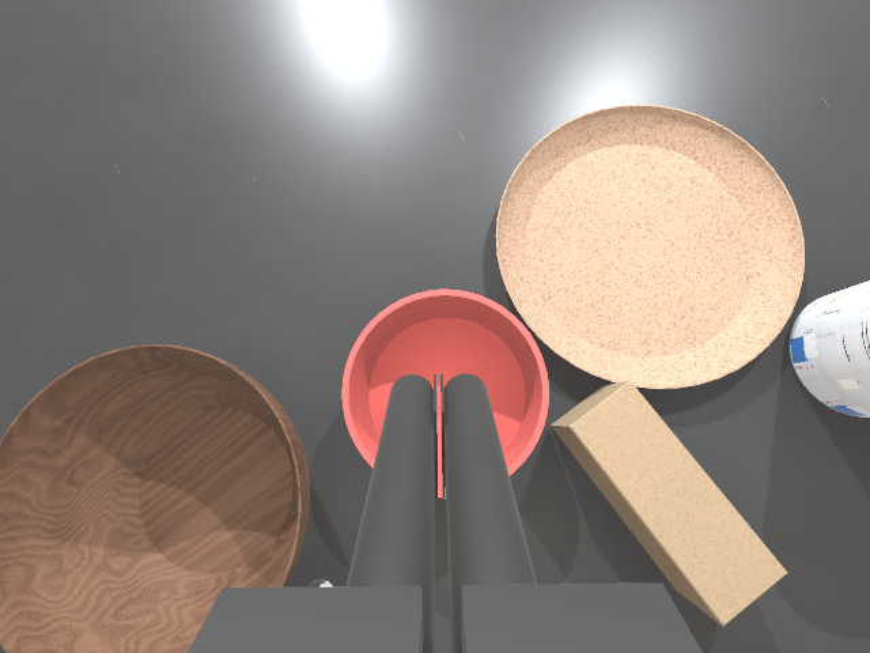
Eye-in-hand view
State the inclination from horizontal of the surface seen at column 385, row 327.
approx. 87°
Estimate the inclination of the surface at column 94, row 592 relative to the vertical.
approx. 25°
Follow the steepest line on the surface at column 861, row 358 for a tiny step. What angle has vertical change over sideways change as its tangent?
approx. 90°
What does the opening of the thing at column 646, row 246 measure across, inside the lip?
approx. 18.1 cm
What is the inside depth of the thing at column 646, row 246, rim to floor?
approx. 1.4 cm
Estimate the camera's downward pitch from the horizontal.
approx. 78°
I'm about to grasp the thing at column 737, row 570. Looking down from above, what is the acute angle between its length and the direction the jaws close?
approx. 55°
